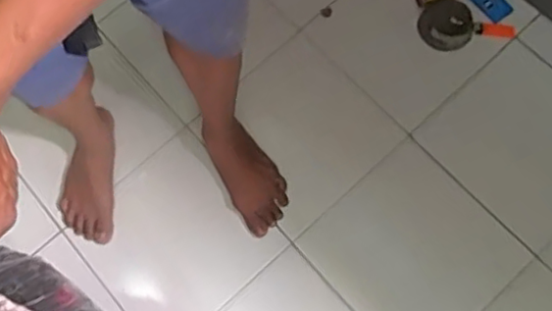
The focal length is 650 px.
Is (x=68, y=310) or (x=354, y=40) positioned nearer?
(x=68, y=310)

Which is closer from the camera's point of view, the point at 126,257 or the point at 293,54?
the point at 126,257

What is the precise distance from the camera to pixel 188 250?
44.91 inches

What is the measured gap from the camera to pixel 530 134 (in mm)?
1165

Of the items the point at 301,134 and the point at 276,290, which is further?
the point at 301,134

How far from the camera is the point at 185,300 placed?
111.1 centimetres

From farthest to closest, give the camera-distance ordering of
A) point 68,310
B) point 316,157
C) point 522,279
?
point 316,157, point 522,279, point 68,310

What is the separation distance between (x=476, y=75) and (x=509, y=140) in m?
0.13

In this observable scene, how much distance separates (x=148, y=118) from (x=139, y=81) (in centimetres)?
7.2

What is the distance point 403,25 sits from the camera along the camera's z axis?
4.000 feet

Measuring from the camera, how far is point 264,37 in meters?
1.26

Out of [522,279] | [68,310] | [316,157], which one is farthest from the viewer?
[316,157]

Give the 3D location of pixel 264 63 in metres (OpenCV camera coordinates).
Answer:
(-0.024, -0.181, 1.258)

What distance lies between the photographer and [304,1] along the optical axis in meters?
1.25

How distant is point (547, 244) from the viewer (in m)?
1.10

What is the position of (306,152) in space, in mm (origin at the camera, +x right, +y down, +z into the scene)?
(56, -7, 1227)

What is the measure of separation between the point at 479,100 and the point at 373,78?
0.19m

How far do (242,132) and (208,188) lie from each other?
0.387 feet

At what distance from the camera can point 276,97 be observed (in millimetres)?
1249

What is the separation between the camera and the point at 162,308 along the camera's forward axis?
3.627 feet

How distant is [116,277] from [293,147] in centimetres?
39.8

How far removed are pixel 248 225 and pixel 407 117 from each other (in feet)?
1.13

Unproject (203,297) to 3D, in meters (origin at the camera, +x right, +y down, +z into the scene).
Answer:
(-0.124, 0.239, 1.113)
